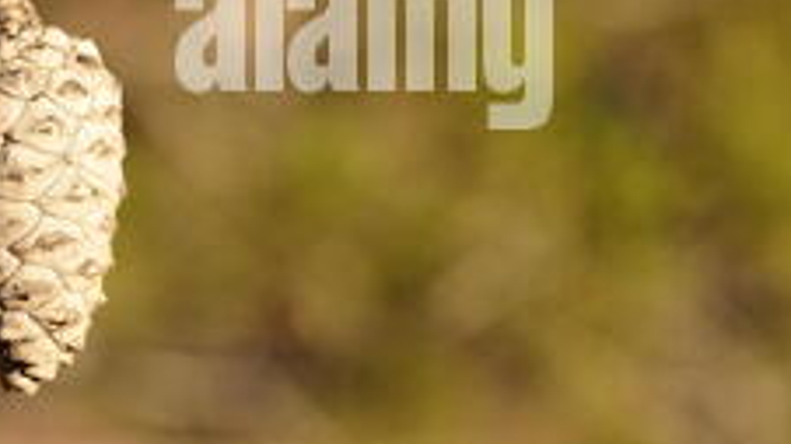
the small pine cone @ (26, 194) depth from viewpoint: 41.0 centimeters
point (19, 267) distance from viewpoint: 41.1 centimeters
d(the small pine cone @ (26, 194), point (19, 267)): 1.4 centimeters
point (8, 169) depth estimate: 41.0 centimeters
